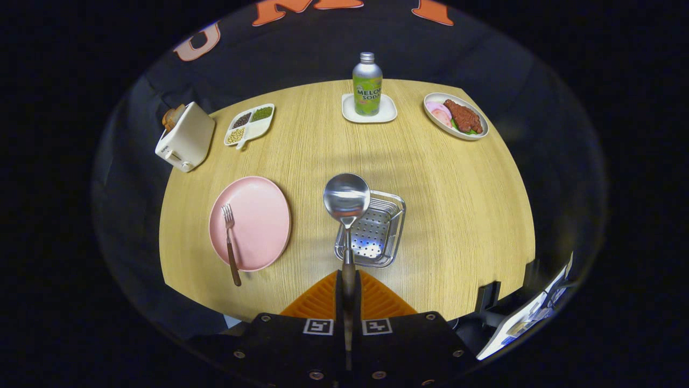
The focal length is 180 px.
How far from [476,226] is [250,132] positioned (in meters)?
0.598

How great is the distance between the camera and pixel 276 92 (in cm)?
47.7

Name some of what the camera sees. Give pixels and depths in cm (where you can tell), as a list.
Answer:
- white toaster (185,137)
- round wooden table (458,205): 30.3 cm
- fork (230,242): 29.1 cm
- soda bottle (367,84): 27.1 cm
- pink plate (258,215): 31.7 cm
- metal spoon (346,198): 15.5 cm

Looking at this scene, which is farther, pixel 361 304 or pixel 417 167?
pixel 417 167

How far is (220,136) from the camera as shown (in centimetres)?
41.8

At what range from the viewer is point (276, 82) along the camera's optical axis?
49.5 centimetres

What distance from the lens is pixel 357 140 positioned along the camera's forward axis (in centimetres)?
36.2

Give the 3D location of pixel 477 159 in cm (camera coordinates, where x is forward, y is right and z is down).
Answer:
(32.7, 30.4, -11.2)

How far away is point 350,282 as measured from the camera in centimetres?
12.4

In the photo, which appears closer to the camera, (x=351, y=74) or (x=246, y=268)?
(x=246, y=268)

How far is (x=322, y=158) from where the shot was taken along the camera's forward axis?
0.354 meters

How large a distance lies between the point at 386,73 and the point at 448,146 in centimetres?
40.2

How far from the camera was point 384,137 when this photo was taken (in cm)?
36.0

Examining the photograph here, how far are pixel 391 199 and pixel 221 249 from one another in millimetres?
361

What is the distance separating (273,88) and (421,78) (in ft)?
1.892

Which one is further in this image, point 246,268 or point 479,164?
point 479,164

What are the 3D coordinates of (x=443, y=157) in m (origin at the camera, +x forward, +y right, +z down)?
(0.334, 0.203, -0.108)

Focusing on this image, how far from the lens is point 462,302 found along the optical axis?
237 millimetres
